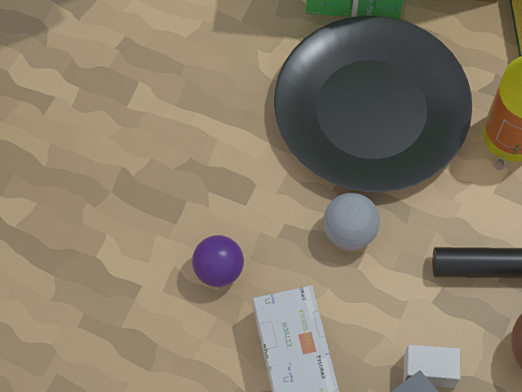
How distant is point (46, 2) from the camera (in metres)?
1.022

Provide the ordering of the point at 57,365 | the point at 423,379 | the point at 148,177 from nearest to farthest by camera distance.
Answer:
1. the point at 423,379
2. the point at 57,365
3. the point at 148,177

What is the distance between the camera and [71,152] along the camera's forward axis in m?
0.963

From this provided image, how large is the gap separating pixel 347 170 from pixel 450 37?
0.170 metres

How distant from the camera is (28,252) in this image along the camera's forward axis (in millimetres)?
927

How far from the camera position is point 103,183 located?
95.1cm

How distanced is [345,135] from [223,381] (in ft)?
0.793

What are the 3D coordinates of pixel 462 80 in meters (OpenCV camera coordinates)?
(0.177, -0.102, 0.963)

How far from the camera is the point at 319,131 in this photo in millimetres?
960

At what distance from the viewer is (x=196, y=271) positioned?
0.888m

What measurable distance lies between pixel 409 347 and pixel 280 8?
34.7 centimetres

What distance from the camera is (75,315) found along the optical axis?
90.5 centimetres

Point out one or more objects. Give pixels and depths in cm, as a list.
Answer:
- plate (373, 104): 97.1 cm
- block (433, 364): 85.3 cm

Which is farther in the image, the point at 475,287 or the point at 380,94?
the point at 380,94

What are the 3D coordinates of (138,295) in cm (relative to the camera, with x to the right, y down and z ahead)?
(-10.2, 8.3, 91.1)

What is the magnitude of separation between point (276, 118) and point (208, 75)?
8.4cm

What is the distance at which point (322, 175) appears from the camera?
3.049 feet

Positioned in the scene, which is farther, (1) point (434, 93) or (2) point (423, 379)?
(1) point (434, 93)
